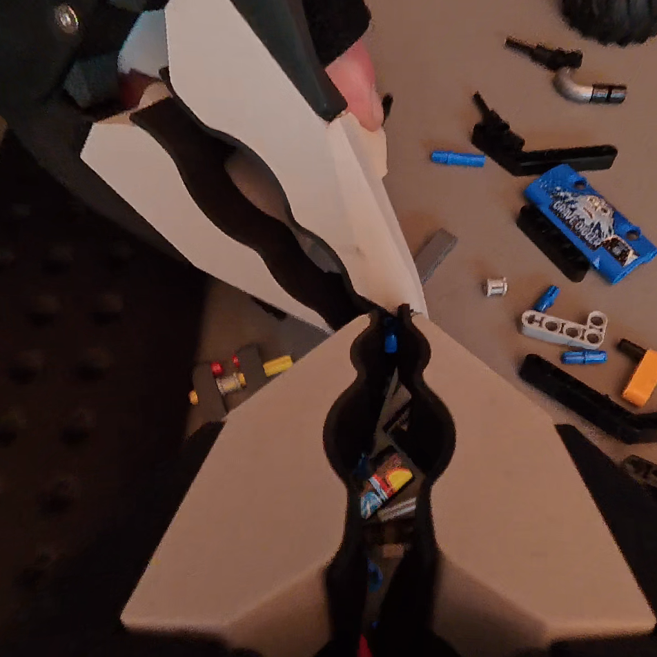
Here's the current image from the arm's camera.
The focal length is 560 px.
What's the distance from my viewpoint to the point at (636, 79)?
27.1 centimetres

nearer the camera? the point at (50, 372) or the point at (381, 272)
the point at (381, 272)

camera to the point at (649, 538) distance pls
6.7 centimetres

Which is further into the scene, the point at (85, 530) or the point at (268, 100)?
the point at (85, 530)

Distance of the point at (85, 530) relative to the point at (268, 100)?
13.2 centimetres

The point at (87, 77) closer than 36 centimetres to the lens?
yes

